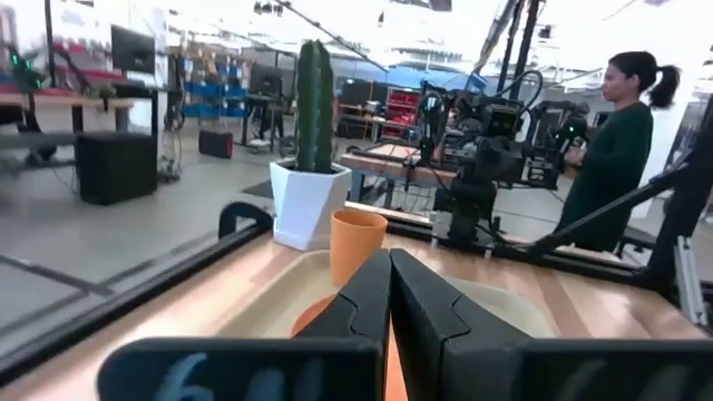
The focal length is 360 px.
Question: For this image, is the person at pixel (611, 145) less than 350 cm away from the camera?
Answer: yes

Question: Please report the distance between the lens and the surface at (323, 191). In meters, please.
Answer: Around 0.601 m.

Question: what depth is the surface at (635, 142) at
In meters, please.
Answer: Around 1.526 m.

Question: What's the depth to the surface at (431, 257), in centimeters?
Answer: Around 68.6 cm.

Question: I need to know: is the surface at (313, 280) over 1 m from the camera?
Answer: no

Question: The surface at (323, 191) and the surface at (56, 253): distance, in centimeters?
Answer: roughly 245.2 cm

